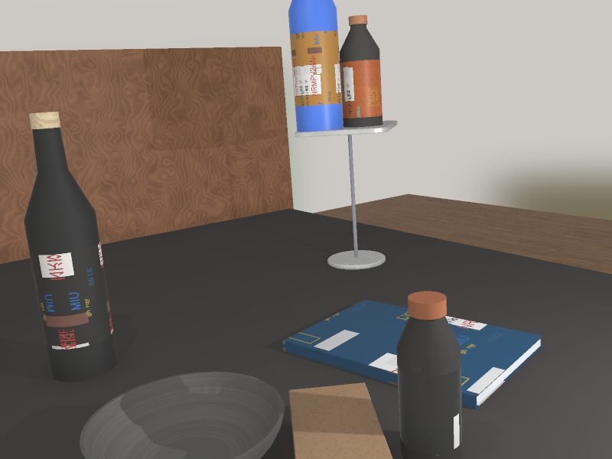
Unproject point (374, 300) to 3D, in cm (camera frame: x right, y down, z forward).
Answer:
(10.0, 10.4, 88.1)

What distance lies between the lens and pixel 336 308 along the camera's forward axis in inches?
33.76

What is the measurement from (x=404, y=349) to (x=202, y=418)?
21.4 cm

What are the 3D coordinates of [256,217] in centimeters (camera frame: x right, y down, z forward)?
(-12.8, -3.1, 156.3)

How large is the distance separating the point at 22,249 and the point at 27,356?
587mm

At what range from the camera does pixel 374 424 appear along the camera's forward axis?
497 millimetres

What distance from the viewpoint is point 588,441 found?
50.4 cm

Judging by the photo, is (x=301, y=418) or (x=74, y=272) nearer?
(x=301, y=418)

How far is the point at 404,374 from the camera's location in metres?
0.475

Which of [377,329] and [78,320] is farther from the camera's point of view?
[377,329]

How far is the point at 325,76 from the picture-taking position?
36.58 inches

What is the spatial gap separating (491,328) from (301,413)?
0.299m

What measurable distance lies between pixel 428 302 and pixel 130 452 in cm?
28.7

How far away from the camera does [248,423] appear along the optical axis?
54.5 centimetres

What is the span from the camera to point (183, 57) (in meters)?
1.427

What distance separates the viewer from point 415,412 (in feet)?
1.556

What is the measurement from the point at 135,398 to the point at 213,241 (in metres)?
0.785

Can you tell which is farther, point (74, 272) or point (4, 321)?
point (4, 321)

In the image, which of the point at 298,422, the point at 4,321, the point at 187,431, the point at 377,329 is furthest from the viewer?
the point at 4,321

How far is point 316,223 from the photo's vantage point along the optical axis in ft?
4.711

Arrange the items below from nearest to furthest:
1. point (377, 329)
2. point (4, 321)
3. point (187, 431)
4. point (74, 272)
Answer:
point (187, 431)
point (74, 272)
point (377, 329)
point (4, 321)

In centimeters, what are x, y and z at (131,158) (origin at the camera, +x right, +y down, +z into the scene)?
(-40.4, -16.4, 139.0)

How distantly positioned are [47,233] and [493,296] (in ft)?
1.950
